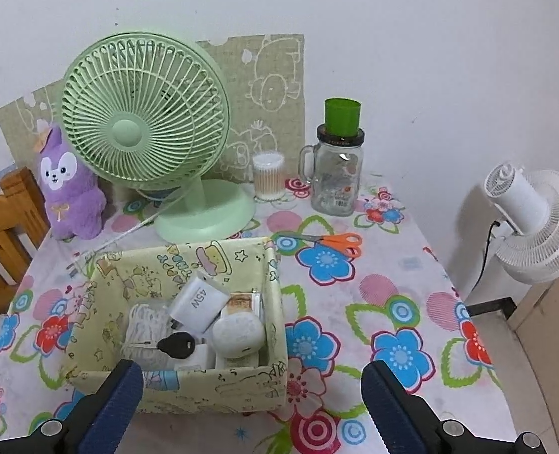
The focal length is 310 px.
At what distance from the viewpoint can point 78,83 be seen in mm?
266

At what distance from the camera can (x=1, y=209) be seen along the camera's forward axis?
0.485 metres

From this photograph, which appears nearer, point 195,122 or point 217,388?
point 217,388

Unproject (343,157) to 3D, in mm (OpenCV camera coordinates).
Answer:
(96, -106, 451)

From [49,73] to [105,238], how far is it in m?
0.346

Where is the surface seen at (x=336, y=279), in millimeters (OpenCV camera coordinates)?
(79, 70, 411)

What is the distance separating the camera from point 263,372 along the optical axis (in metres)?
0.209

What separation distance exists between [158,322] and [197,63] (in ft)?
0.970

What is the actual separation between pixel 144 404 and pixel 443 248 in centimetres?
88.4

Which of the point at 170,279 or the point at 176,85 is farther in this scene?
the point at 170,279

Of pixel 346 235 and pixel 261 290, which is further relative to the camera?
pixel 346 235

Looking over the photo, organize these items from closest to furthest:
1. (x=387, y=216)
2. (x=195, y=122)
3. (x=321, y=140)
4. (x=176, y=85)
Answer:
(x=176, y=85), (x=195, y=122), (x=321, y=140), (x=387, y=216)

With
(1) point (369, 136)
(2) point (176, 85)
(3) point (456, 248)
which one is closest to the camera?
(2) point (176, 85)

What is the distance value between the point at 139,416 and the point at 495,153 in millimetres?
916

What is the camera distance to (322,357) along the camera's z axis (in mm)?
320

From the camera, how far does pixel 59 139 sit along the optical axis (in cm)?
44.7

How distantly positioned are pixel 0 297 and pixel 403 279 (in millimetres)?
1060

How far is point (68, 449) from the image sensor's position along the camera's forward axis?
0.162ft

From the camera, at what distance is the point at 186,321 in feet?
1.045

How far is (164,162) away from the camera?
34.0cm

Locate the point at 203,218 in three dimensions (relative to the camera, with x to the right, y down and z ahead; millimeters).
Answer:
(-123, -16, 490)

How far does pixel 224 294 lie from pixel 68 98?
0.992ft

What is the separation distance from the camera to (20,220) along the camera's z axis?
0.513 meters
